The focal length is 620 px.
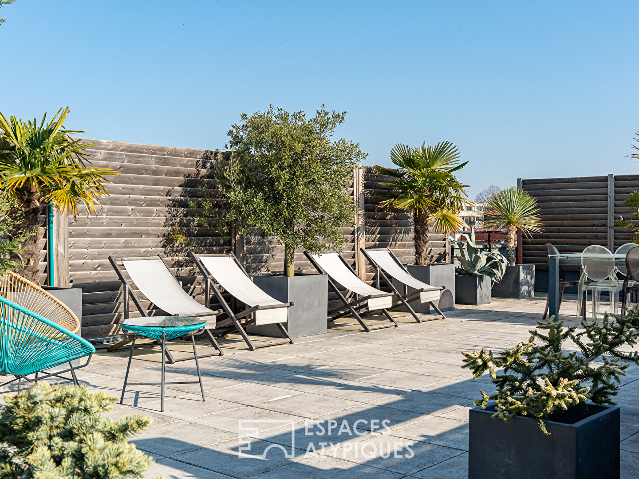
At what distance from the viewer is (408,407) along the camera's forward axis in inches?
165

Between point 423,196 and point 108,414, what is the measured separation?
21.7ft

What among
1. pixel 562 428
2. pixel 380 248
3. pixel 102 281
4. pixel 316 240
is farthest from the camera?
pixel 380 248

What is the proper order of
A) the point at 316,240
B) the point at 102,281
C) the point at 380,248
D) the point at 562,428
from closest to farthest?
the point at 562,428 < the point at 102,281 < the point at 316,240 < the point at 380,248

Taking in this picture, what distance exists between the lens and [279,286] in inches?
289

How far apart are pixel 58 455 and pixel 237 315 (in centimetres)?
482

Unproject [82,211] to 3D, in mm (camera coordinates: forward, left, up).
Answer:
(6658, 2514, 295)

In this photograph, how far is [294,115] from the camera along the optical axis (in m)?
7.70

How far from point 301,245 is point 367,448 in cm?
466

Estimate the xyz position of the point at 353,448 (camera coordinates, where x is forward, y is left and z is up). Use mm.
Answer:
(3354, -183, -1125)

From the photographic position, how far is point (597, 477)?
2423 millimetres

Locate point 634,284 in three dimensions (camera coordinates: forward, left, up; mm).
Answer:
(8560, -4343, -621)

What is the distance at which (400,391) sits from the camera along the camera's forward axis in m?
4.65

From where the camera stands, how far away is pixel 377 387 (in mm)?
4788

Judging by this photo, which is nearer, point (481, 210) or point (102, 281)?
point (102, 281)

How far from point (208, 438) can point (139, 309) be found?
2.81 metres

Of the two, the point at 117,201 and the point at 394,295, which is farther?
the point at 394,295

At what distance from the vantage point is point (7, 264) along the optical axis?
242 cm

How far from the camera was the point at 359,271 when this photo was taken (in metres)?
9.68

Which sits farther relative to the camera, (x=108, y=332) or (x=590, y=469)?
(x=108, y=332)

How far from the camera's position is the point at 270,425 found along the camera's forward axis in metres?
3.78

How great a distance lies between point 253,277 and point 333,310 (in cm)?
116

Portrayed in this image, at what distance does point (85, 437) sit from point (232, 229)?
20.1 feet
